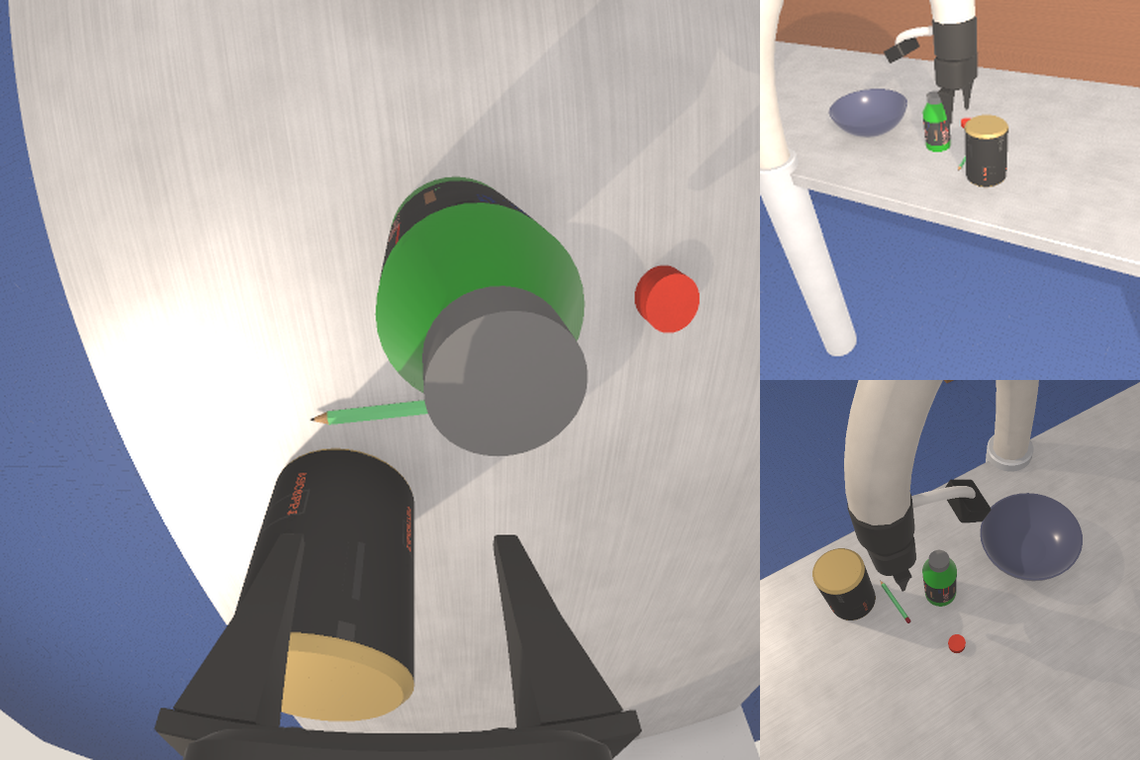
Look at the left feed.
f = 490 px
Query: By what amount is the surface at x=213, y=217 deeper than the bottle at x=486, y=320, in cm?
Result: approx. 10.5 centimeters
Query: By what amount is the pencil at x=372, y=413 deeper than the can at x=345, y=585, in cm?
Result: approx. 5.4 centimeters
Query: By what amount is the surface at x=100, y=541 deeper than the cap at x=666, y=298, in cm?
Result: approx. 109.5 centimeters
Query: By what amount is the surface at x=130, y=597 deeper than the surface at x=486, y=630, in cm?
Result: approx. 110.0 centimeters
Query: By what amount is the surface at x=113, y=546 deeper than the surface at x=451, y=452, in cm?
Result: approx. 104.2 centimeters
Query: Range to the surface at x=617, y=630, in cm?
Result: approx. 31.4 centimeters
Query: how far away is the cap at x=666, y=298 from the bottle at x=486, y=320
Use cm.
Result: approx. 14.1 centimeters
